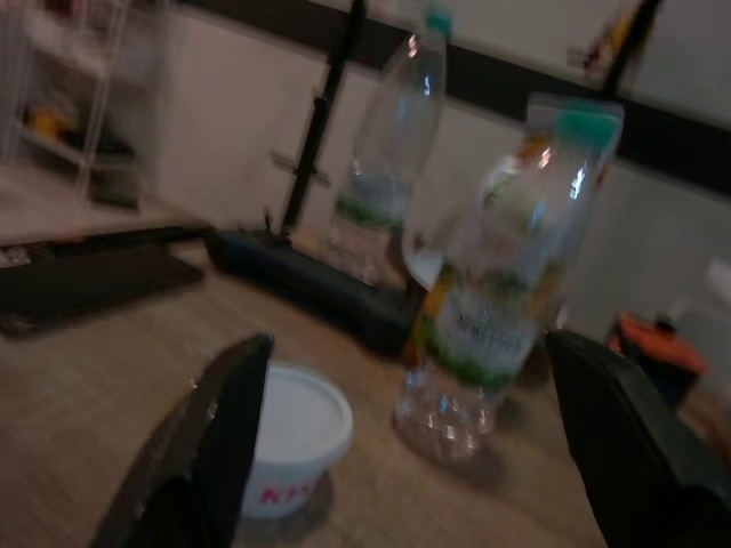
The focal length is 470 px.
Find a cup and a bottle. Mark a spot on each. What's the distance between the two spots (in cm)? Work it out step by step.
Cup: pixel (290, 440), depth ≈ 20.4 cm
Bottle: pixel (503, 308), depth ≈ 26.1 cm
Difference in the image plane ≈ 12.1 cm
Depth difference = 26.1 - 20.4 = 5.7 cm
Total distance = sqrt(difference in the image plane^2 + depth difference^2) = sqrt(12.1^2 + 5.7^2) = 13.4 cm
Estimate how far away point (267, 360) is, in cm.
10.4
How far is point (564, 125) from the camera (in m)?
0.244
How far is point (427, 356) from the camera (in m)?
0.290
